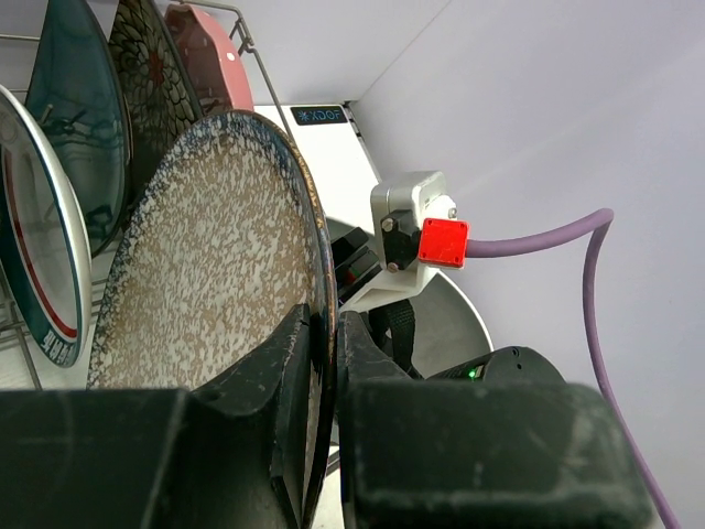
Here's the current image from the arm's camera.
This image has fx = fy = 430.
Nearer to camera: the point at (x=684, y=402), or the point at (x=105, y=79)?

The point at (x=105, y=79).

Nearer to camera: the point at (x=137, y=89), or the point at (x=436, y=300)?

The point at (x=436, y=300).

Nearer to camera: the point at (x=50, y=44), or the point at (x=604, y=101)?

The point at (x=50, y=44).

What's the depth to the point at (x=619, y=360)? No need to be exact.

58 cm.

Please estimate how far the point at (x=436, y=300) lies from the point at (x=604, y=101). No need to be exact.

39 cm.

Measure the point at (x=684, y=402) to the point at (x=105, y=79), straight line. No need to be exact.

71 cm.

